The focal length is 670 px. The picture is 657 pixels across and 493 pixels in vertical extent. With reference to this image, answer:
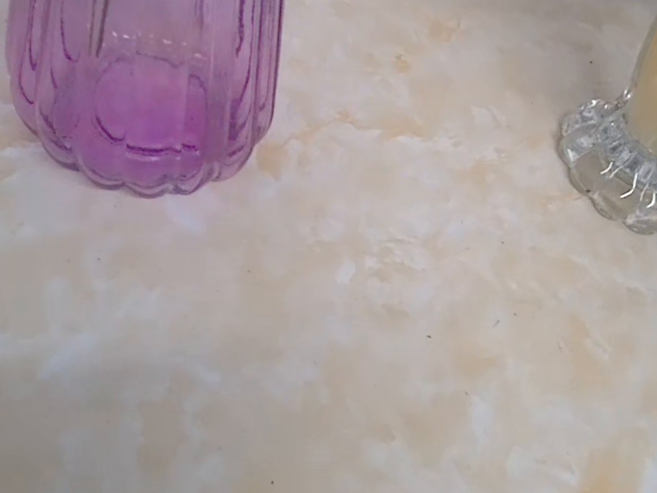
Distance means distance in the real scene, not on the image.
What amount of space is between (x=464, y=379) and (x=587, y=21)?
12.07 inches

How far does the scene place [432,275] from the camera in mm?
306

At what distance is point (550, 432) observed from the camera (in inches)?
10.92

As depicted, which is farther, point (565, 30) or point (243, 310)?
point (565, 30)

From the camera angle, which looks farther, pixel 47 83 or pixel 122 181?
pixel 122 181

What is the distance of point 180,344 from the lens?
0.26 meters

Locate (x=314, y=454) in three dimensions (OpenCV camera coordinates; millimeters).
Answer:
(-4, 72, 247)

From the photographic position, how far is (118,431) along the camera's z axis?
0.23 meters

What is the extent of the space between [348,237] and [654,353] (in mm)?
161

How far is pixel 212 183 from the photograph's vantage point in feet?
0.99

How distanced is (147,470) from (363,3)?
28.2 cm

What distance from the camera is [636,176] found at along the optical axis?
0.36 m

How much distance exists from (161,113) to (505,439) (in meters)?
0.18

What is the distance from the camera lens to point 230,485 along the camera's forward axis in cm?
23.3

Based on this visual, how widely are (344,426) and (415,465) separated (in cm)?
3.1

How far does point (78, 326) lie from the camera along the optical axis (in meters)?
0.25

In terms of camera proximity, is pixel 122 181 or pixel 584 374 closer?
pixel 122 181

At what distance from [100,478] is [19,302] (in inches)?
2.67

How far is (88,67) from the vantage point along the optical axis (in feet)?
0.78

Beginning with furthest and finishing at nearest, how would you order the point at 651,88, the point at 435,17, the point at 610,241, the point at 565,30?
the point at 565,30
the point at 435,17
the point at 610,241
the point at 651,88

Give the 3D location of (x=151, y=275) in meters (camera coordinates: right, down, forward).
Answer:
(-0.067, 0.011, 0.270)

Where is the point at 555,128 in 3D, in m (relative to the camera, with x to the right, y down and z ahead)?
(0.137, -0.066, 0.391)

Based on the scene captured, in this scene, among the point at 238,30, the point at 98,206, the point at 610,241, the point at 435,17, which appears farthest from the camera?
the point at 435,17
